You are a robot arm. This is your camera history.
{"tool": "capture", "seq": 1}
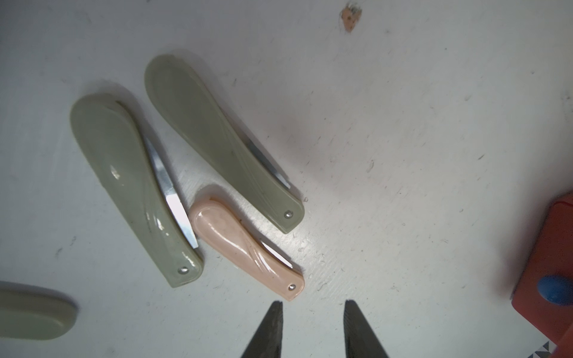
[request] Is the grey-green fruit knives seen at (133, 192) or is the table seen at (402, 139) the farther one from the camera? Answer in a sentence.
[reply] When the grey-green fruit knives seen at (133, 192) and the table seen at (402, 139) are compared by camera distance, the farther is the table.
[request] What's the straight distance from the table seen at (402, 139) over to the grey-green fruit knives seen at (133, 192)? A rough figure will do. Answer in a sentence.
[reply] The distance separating the table seen at (402, 139) and the grey-green fruit knives seen at (133, 192) is roughly 16 centimeters.
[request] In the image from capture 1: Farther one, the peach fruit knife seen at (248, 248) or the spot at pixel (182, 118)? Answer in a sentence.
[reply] Comparing how far the peach fruit knife seen at (248, 248) and the spot at pixel (182, 118) are from the camera, the farther is the peach fruit knife seen at (248, 248).
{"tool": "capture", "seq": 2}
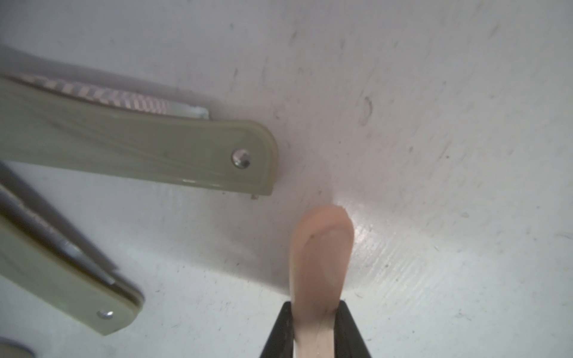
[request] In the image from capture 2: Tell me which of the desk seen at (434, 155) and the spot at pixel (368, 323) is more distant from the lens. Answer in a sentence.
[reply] Of the pair the desk seen at (434, 155) and the spot at pixel (368, 323), the one farther out is the spot at pixel (368, 323).
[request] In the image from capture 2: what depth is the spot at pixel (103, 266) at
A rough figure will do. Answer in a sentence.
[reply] By my estimate, the spot at pixel (103, 266) is 9 centimeters from the camera.
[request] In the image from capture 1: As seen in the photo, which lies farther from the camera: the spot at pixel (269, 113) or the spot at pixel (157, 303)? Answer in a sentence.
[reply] Between the spot at pixel (269, 113) and the spot at pixel (157, 303), the one lying at greater depth is the spot at pixel (157, 303).
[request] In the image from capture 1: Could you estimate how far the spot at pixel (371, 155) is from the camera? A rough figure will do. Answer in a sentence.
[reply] From where the picture was taken, the spot at pixel (371, 155) is about 14 centimeters away.
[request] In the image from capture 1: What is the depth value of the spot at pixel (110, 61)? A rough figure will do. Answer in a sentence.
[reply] The distance between the lens and the spot at pixel (110, 61) is 8 centimeters.
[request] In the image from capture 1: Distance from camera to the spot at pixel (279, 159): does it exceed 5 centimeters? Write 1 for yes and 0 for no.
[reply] 1
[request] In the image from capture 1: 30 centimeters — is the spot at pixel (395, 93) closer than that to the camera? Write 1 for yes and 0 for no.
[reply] 1
